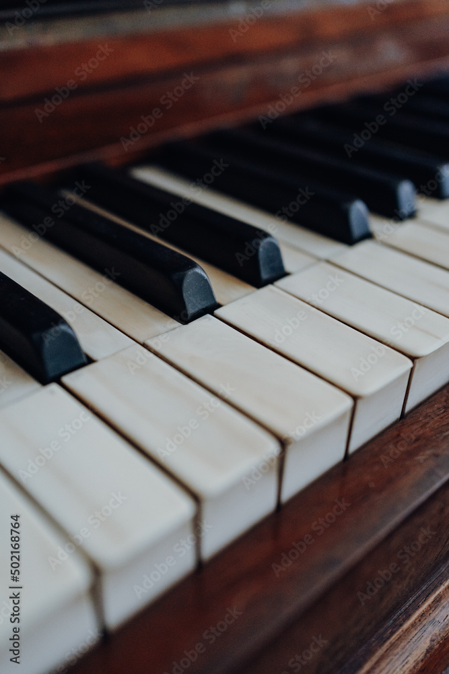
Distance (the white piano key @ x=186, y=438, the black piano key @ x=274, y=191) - 11.5 centimetres
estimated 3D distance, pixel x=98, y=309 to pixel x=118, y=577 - 7.9 centimetres
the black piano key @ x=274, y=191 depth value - 30.2 centimetres
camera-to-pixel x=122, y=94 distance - 30.8 centimetres
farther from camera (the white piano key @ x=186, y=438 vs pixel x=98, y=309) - pixel x=98, y=309
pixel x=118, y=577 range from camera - 19.5 centimetres
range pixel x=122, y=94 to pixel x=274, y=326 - 10.8 centimetres
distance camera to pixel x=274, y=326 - 24.5 centimetres
